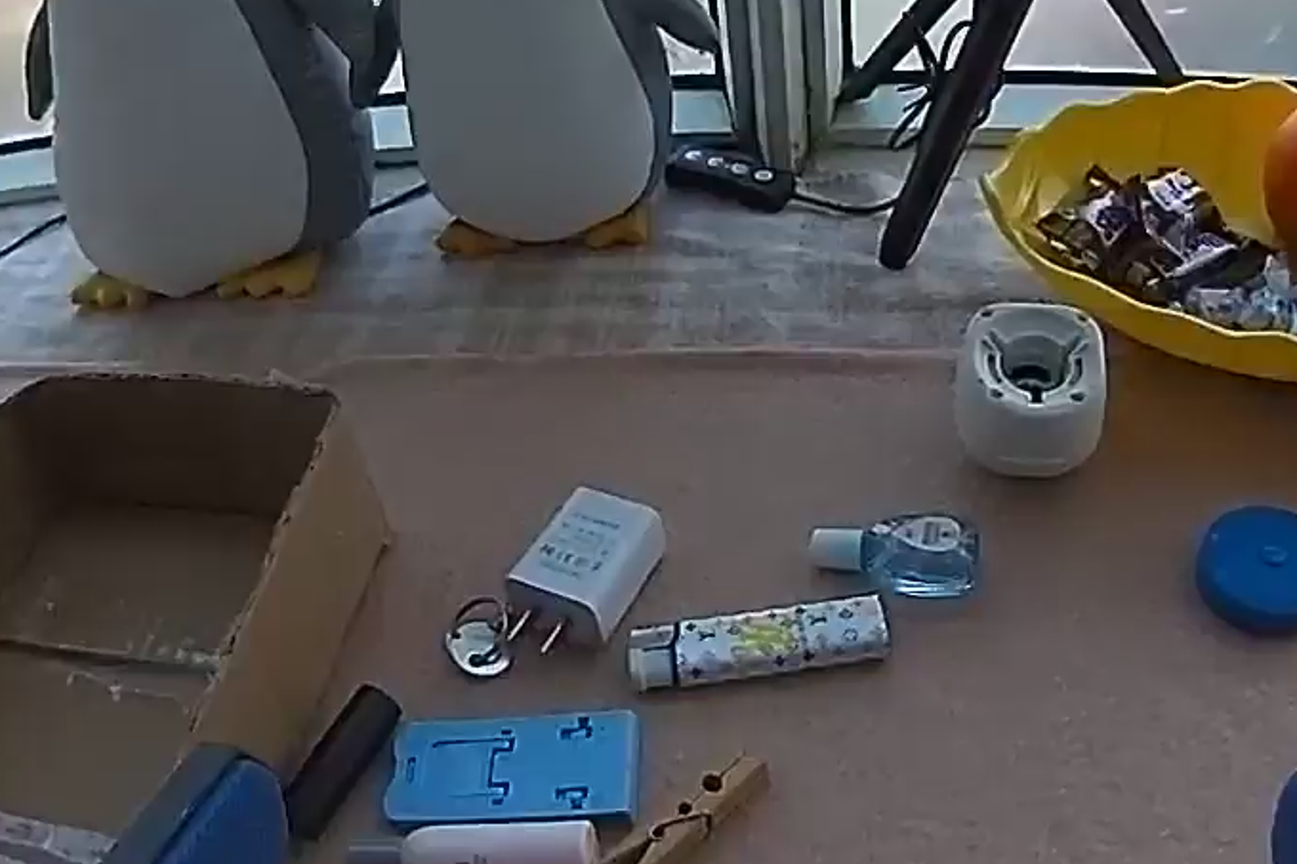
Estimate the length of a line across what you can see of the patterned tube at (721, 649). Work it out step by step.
Physical span ≈ 8.4 cm
Endpoints: (625, 663), (890, 626)
Span in the image = √((890 - 625)² + (663 - 626)²) = 268 px
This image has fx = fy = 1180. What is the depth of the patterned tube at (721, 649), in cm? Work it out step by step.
Distance = focal length × physical span / span in the image = 1180 × 8.4 / 268 = 37.0 cm
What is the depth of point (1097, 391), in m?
0.395
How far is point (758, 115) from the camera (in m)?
0.599
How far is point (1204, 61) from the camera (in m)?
0.607
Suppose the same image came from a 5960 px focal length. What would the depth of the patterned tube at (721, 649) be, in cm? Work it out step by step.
Distance = focal length × physical span / span in the image = 5960 × 8.4 / 268 = 186.8 cm
